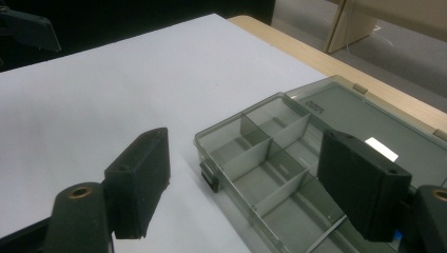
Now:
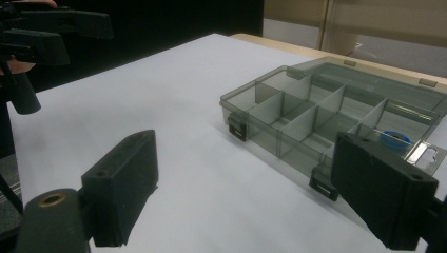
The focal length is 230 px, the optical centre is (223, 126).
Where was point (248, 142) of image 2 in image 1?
[220, 194]
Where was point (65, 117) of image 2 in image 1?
[20, 117]
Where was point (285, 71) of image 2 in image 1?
[280, 98]
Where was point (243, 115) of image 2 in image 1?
[216, 168]
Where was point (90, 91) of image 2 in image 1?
[55, 80]
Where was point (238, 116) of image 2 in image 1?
[212, 166]
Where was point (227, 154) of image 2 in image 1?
[193, 207]
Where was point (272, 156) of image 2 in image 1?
[244, 219]
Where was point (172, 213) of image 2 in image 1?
out of view
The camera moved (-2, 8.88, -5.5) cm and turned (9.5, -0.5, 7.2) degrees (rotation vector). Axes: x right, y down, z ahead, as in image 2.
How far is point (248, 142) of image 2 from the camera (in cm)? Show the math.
In image 1: (220, 194)
Lens distortion: small
Without the rotation = (220, 194) rotated by (-9.5, 0.5, -7.2) degrees = (233, 238)
Parallax in y = 238 - 142 = 96 px
Pixels from centre = 238 - 126 = 112 px
Depth = (focal length * move down - pixels from centre * move ahead) / parallax = (230 * 8.88 - 112 * (-5.5)) / 96 = (2042.4 - (-616)) / 96 = 2658.4 / 96 = 27.7 cm
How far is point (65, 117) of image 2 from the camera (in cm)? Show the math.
In image 1: (20, 117)
Lens distortion: small
Without the rotation = (20, 117) rotated by (-9.5, 0.5, -7.2) degrees = (23, 181)
Parallax in y = 181 - 117 = 64 px
Pixels from centre = 181 - 126 = 55 px
Depth = (focal length * move down - pixels from centre * move ahead) / parallax = (230 * 8.88 - 55 * (-5.5)) / 64 = (2042.4 - (-302.5)) / 64 = 2344.9 / 64 = 36.6 cm
